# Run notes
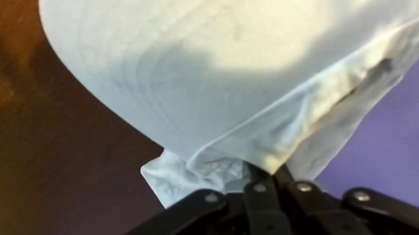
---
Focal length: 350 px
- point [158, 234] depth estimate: 10.1 cm
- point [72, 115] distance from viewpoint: 21.4 cm
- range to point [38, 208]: 28.7 cm
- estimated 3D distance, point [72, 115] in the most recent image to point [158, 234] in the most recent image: 13.8 cm
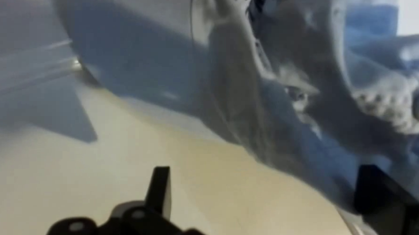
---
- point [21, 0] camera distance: 19.1 cm
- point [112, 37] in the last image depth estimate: 18.6 cm
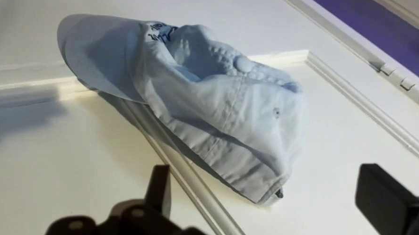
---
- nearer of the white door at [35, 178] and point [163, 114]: the white door at [35, 178]
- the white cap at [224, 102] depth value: 26.5 cm
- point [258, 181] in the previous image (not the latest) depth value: 22.1 cm
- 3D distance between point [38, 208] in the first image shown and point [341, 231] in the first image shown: 26.8 cm
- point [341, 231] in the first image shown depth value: 9.7 cm
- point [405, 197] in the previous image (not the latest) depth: 12.8 cm
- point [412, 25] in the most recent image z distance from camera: 102.1 cm
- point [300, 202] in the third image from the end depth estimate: 12.2 cm
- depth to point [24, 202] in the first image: 27.6 cm
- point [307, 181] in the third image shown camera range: 37.2 cm
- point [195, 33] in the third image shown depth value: 32.7 cm
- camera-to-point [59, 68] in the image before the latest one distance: 19.3 cm
